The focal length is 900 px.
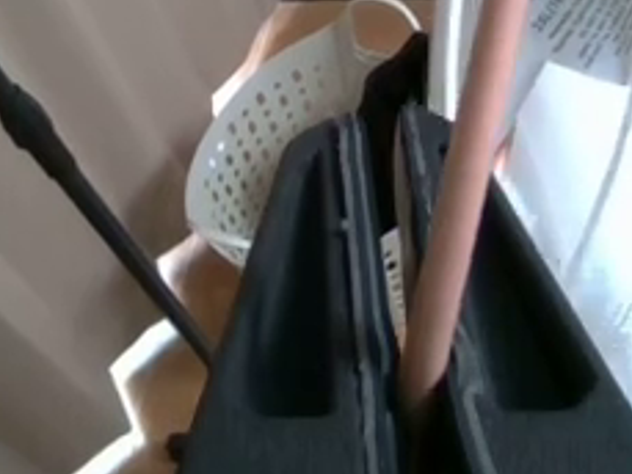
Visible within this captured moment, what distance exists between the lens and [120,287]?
55.30 inches

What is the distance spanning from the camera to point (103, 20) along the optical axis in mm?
1276

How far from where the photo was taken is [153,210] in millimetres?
1472

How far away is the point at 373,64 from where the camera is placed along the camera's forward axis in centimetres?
141.5

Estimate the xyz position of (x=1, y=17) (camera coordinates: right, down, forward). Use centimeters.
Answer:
(-38.0, -26.6, 106.7)

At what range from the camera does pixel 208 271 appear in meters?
1.581

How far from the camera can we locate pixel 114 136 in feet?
4.387

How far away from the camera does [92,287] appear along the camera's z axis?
133.8 centimetres

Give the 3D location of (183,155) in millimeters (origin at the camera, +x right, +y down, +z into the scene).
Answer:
(-232, -143, 1560)

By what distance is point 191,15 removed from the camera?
1.534 metres

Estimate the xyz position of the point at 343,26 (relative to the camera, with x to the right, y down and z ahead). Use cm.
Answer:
(4.2, -33.2, 139.1)

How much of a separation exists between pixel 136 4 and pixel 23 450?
67.4 centimetres

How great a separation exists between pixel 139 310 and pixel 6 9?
567 millimetres

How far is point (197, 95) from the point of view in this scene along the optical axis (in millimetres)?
1587
